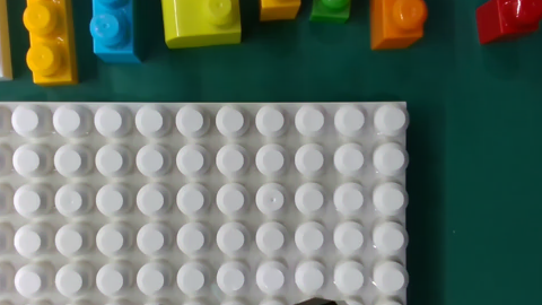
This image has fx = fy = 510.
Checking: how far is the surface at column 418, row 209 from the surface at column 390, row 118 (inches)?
3.7 in
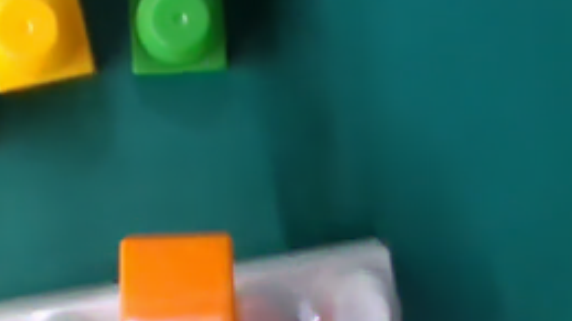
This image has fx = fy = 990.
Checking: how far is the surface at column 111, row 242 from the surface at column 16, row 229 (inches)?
1.3 in
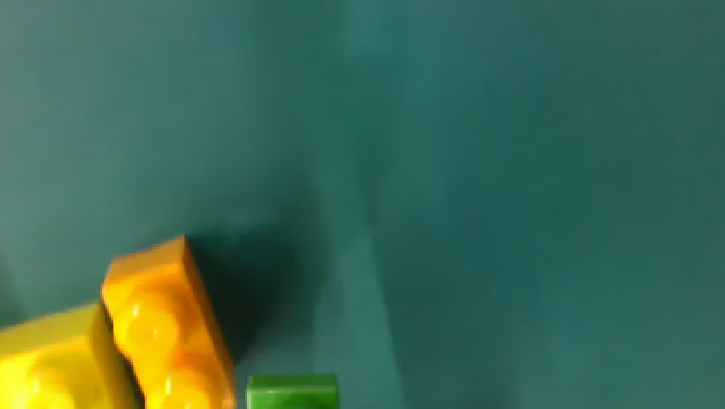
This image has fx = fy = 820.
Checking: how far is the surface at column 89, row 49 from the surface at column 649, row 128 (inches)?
9.0 in
